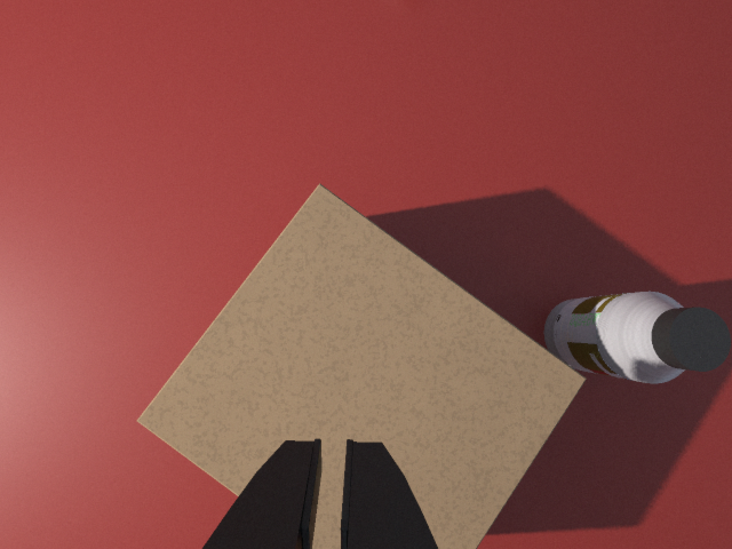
The depth at the box at 366,375 is 23.1 centimetres.
Along the camera's viewing axis, the bottle at 636,336 is 24.3 centimetres out.
The distance from the camera to the spot at 619,160 comes out to 35.2 centimetres.
Measured point to point, the bottle at 636,336 and the box at 366,375 are 13.9 centimetres apart.
The 3D distance between the spot at 550,33 and the spot at 348,15 comes to 15.2 centimetres.
Checking the spot at 249,49 against the spot at 364,251, the one with less depth is the spot at 364,251.
Seen from the camera, the spot at 673,254 lies at a depth of 34.7 centimetres.
The spot at 348,15 sits 35.1 centimetres from the camera.
